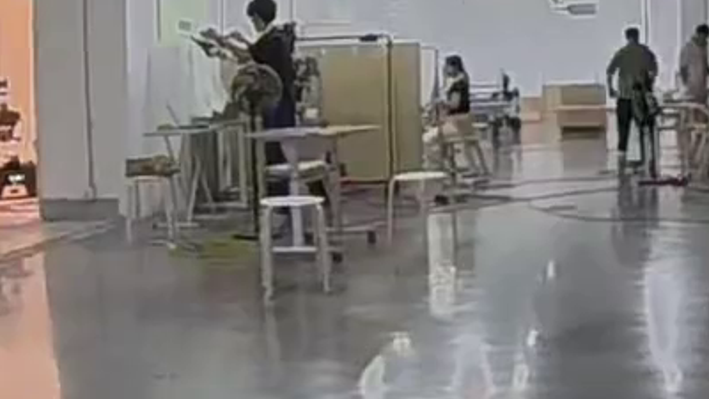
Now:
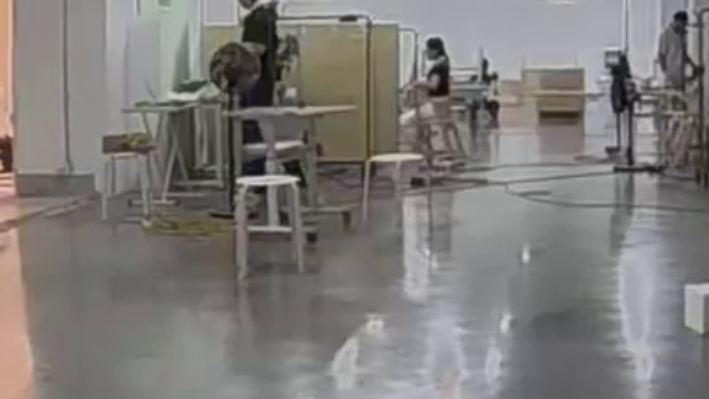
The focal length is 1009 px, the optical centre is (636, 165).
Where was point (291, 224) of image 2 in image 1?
[316, 244]
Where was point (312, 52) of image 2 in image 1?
[332, 72]
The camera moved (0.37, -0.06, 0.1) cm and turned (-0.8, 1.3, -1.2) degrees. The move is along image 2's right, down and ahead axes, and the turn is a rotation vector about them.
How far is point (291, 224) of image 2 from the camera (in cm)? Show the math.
In image 1: (316, 244)
Lens distortion: too large to triangulate
Depth by eye ≈ 513.4 cm
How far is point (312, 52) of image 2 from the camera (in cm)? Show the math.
In image 1: (332, 72)
Lens distortion: too large to triangulate
Depth by eye ≈ 705.8 cm
